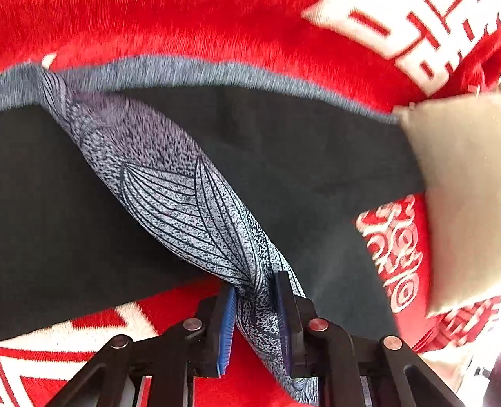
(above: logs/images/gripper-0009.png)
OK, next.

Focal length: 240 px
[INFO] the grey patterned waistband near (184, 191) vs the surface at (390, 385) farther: The grey patterned waistband near (184, 191).
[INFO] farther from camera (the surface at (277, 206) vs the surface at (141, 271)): The surface at (277, 206).
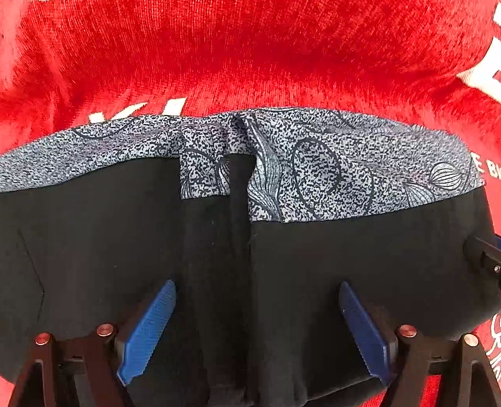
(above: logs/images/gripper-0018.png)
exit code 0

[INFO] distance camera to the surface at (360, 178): 133 millimeters.
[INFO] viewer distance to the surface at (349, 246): 131 millimeters.
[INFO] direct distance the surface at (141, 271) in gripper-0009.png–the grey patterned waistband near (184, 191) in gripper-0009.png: 53 millimeters.
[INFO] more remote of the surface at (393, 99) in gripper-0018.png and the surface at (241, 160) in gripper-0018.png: The surface at (393, 99) in gripper-0018.png.
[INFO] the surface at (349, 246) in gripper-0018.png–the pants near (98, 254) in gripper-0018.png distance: 156 millimeters.
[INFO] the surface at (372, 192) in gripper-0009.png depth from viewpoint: 243 millimeters.
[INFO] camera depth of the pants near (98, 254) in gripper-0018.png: 132 millimeters.
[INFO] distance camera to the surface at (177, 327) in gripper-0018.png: 118 millimeters.
